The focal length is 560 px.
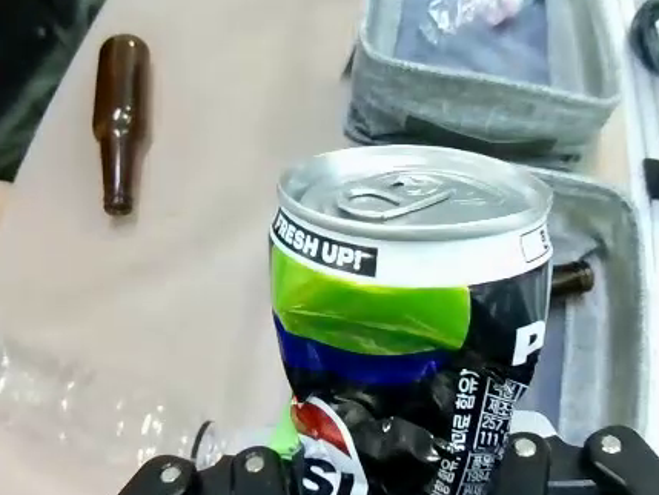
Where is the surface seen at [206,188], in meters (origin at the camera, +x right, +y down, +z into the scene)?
(-0.110, -0.053, 0.491)

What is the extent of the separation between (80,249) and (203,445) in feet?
0.692

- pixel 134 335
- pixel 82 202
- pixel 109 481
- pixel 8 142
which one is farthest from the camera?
pixel 8 142

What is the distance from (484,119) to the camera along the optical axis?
0.424m

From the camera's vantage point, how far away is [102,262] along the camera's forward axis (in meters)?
0.467

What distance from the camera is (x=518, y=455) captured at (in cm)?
10.1

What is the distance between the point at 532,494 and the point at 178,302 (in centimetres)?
39.4

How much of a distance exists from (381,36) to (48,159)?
0.358 metres

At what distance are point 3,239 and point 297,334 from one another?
48.8 centimetres

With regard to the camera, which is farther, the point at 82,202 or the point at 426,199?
the point at 82,202

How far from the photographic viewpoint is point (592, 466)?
0.098 m

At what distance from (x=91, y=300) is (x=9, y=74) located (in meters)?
0.337

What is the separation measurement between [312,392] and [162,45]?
551 mm

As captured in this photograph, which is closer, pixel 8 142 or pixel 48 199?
pixel 48 199

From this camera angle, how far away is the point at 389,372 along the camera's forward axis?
0.334 feet

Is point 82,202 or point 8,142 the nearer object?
point 82,202

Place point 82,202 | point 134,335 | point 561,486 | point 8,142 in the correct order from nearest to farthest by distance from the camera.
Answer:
point 561,486 → point 134,335 → point 82,202 → point 8,142

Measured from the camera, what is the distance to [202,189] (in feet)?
1.607

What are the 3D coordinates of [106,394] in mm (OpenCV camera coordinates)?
(-180, 121, 420)

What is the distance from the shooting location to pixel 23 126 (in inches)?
24.79

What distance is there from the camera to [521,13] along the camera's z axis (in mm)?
552

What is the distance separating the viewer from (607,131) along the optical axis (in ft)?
1.623

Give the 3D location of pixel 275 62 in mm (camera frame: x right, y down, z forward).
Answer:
(-53, -188, 544)
